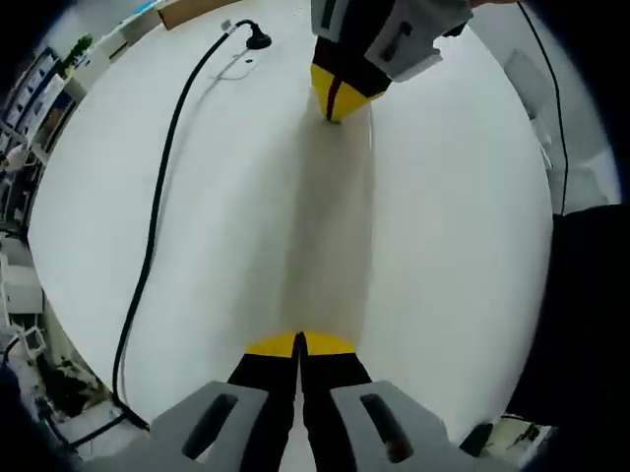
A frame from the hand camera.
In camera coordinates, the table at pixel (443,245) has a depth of 15.6 centimetres.
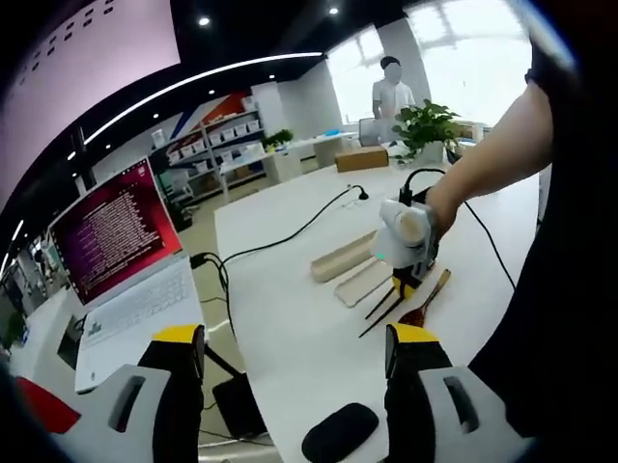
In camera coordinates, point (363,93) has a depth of 310.6 centimetres.
